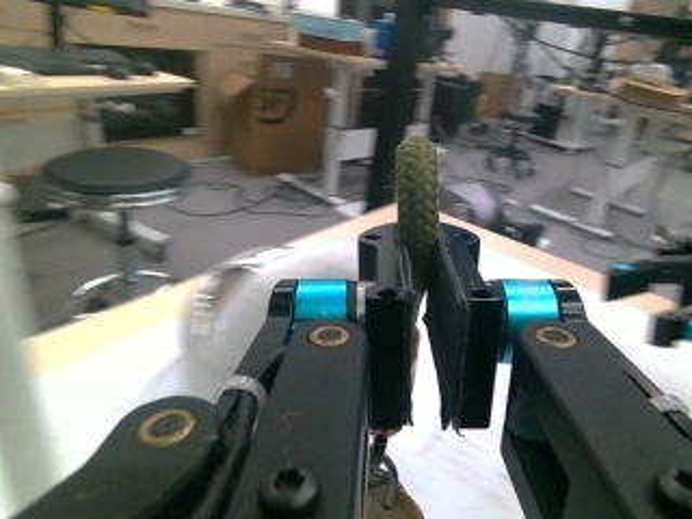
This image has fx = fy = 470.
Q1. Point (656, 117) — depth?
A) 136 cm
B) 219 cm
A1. B)

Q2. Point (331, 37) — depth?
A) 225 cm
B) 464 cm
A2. A)

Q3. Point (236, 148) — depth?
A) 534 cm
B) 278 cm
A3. B)

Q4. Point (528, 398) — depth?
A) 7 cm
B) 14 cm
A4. A)

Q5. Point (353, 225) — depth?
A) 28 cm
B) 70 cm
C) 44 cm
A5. B)

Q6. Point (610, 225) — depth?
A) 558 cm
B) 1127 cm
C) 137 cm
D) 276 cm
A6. D)

